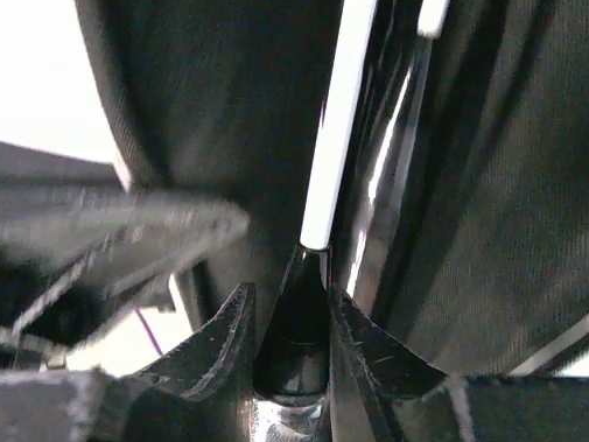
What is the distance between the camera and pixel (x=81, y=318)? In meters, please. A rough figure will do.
Pixel (x=81, y=318) sits about 0.16 m away.
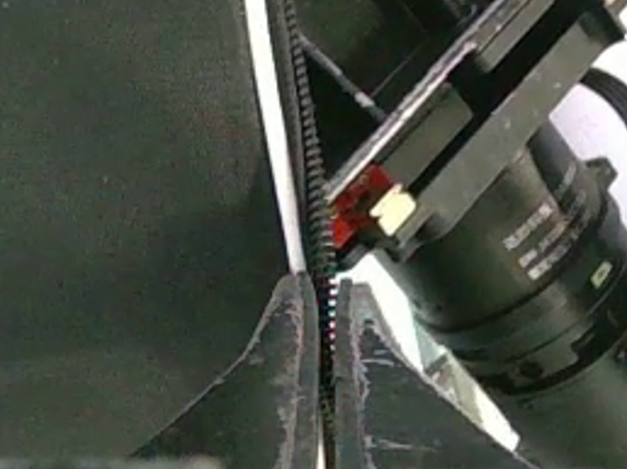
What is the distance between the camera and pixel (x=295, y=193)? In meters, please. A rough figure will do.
Pixel (x=295, y=193) sits about 0.15 m away.
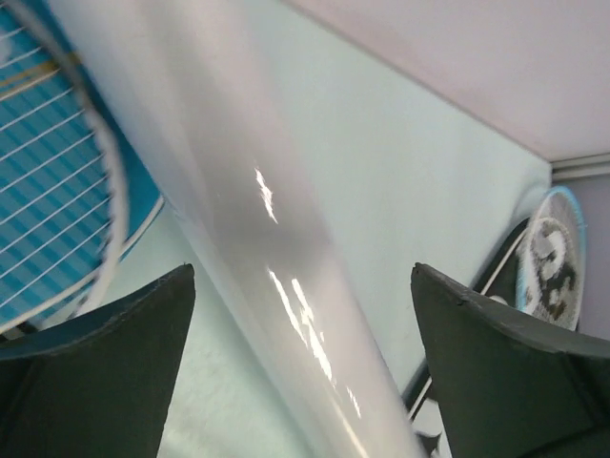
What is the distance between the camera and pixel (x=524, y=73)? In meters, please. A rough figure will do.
Pixel (x=524, y=73) sits about 0.32 m away.
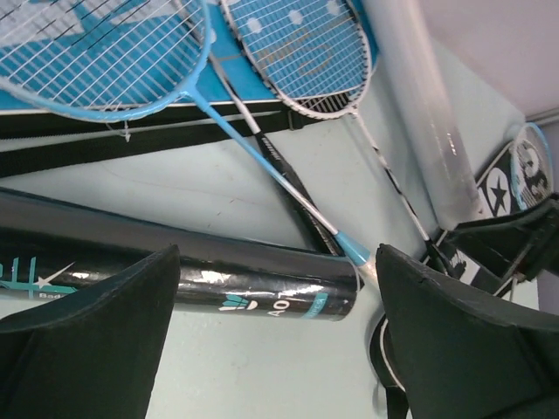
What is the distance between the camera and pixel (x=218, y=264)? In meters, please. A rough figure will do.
Pixel (x=218, y=264) sits about 0.26 m away.
